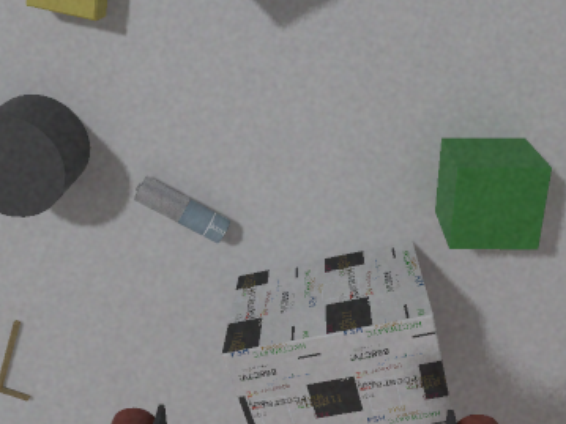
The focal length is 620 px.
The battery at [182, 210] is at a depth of 32.4 cm.
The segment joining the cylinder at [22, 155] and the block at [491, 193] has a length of 21.6 cm.
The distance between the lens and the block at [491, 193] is 28.0 cm.
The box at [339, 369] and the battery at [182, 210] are 11.3 cm apart.
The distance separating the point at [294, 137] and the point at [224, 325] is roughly 12.4 cm.
